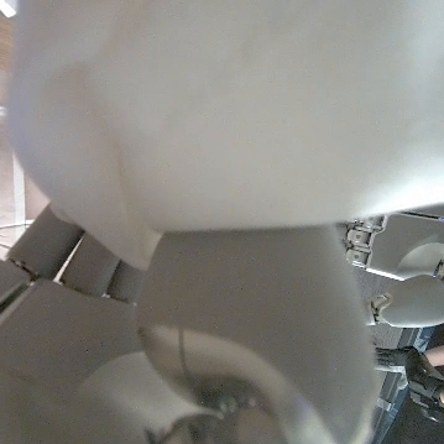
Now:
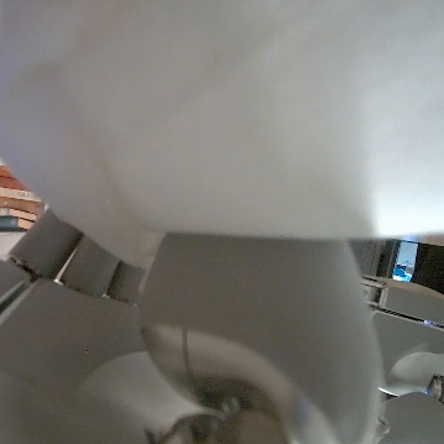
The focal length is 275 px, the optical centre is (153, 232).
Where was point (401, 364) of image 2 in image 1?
[412, 254]
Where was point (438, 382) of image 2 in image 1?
[443, 266]
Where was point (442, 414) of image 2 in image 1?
[441, 293]
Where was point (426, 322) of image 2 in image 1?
[436, 218]
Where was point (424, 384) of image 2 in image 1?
[431, 268]
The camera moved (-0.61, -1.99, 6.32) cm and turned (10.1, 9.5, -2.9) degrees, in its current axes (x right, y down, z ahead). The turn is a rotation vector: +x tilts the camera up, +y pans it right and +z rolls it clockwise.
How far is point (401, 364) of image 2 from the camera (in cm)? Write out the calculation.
Match in image 1: (412, 254)
Lens distortion: small, but non-square pixels can throw off triangulation
Estimated depth: about 22.0 cm
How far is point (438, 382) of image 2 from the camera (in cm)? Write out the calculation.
Match in image 1: (443, 266)
Lens distortion: small, but non-square pixels can throw off triangulation
Estimated depth: about 20.9 cm
